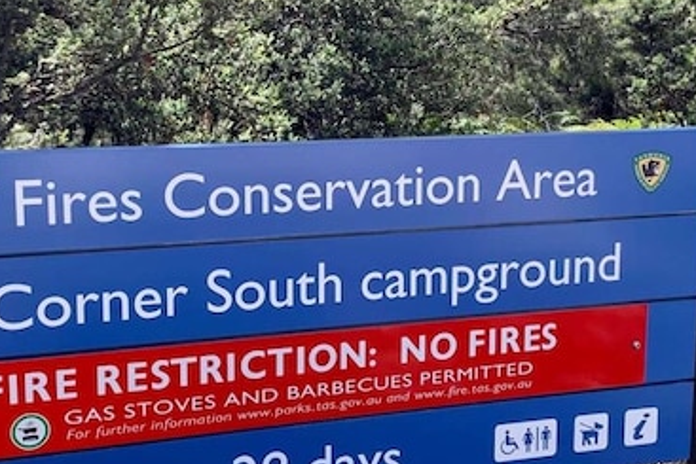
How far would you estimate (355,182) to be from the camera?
106 inches

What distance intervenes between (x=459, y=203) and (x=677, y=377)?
0.82 m

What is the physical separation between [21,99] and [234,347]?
191 inches

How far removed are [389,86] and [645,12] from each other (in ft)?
6.59

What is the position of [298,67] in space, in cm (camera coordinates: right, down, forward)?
(-33, -111, 785)

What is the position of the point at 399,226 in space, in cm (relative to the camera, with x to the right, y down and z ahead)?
(12, -1, 275)

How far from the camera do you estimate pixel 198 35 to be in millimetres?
7139

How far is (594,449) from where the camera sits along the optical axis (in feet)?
9.88

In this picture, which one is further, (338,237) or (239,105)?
(239,105)

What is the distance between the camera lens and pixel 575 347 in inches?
117

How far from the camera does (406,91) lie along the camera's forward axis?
820 cm

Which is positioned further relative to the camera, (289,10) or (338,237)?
(289,10)

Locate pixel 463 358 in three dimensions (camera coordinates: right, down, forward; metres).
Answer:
(0.29, 0.32, 2.86)

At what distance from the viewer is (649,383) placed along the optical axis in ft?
10.0

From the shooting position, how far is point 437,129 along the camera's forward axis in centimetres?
823

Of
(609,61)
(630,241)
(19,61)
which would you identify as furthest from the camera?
(609,61)

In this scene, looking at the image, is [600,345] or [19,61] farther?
[19,61]

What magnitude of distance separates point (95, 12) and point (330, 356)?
4.69 meters

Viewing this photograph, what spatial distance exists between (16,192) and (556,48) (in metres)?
7.25

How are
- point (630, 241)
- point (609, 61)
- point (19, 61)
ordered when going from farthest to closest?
point (609, 61)
point (19, 61)
point (630, 241)

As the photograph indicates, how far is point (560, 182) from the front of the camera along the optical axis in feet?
9.46

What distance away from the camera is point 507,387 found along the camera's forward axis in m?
2.91

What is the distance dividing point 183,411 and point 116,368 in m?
0.18
